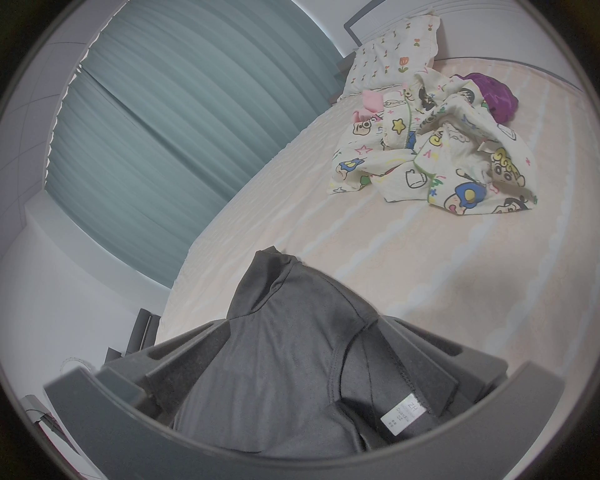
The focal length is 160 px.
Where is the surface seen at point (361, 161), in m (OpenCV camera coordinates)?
(0.089, -0.113, 0.211)

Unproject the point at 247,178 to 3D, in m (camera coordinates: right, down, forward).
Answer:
(-0.465, -0.549, 1.369)

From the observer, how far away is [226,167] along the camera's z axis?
1.269 metres

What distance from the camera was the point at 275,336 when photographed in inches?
7.72

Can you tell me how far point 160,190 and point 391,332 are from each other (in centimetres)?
188.4

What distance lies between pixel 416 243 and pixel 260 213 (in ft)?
1.425

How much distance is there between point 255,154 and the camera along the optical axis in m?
1.263

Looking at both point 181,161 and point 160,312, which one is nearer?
point 181,161

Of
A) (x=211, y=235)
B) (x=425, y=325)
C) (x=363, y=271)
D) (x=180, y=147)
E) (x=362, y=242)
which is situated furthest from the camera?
(x=180, y=147)

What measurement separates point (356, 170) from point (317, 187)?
0.461 feet

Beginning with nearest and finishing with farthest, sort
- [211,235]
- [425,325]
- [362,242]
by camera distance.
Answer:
[425,325] < [362,242] < [211,235]

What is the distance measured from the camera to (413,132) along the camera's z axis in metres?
0.176

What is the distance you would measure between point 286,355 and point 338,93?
5.144ft

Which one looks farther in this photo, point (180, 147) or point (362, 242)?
point (180, 147)

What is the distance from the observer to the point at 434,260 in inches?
5.06

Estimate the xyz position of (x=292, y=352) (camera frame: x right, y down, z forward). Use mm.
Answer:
(-8, 132, 166)

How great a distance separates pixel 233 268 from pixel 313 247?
25.1 centimetres

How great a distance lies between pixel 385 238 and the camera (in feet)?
0.584

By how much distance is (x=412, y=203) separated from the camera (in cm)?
17.5

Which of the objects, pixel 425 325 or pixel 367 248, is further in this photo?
pixel 367 248

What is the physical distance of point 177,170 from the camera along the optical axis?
45.84 inches

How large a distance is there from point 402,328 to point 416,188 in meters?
0.164

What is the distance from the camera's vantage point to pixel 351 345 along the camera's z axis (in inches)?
5.16
